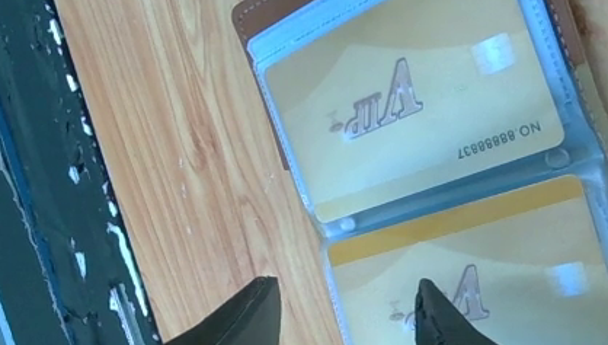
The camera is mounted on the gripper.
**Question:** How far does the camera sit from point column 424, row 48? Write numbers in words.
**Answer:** seventeen centimetres

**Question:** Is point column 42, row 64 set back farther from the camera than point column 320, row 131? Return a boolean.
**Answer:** true

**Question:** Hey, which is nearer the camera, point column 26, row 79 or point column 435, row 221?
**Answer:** point column 435, row 221

